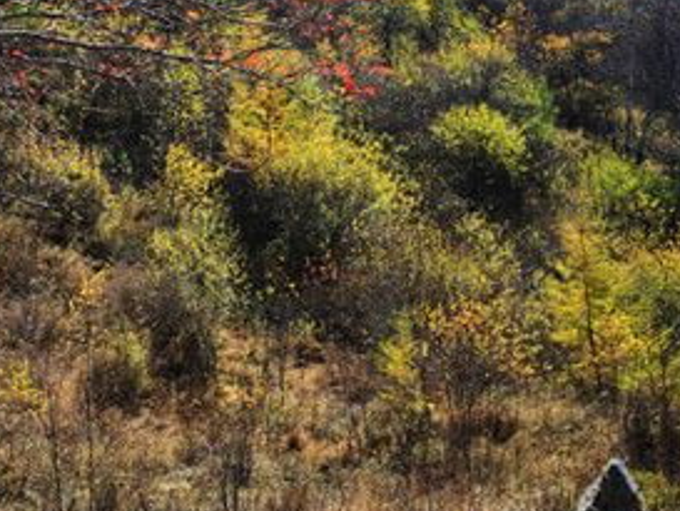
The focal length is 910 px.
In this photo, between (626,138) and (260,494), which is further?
(626,138)

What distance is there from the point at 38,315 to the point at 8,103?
6.75 metres

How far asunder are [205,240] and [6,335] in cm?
366

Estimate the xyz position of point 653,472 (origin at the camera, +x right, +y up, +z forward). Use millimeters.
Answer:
(3196, -2210, 10004)

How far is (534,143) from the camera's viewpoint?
23.5 metres

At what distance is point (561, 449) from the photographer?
33.9ft

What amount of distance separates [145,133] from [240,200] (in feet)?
6.72

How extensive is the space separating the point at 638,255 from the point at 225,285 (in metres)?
7.57

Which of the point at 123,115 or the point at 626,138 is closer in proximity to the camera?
the point at 123,115

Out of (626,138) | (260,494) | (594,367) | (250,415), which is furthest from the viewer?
(626,138)

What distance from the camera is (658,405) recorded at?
11.1 metres

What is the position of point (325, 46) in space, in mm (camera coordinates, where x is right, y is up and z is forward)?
(-198, 2711, 11658)

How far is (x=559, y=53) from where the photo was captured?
32.0 meters

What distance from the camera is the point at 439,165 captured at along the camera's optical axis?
21.4 m

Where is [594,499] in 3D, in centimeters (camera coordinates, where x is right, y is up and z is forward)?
(214, -207, 827)

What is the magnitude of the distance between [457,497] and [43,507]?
3699 mm

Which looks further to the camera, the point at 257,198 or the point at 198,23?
the point at 257,198

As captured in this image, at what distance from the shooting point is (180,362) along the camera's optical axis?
10.7 metres

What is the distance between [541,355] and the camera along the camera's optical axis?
523 inches

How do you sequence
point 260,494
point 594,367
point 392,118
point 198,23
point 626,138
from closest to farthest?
point 198,23 < point 260,494 < point 594,367 < point 392,118 < point 626,138

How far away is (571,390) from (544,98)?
48.3ft

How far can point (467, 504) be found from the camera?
831cm

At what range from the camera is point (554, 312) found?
1299cm
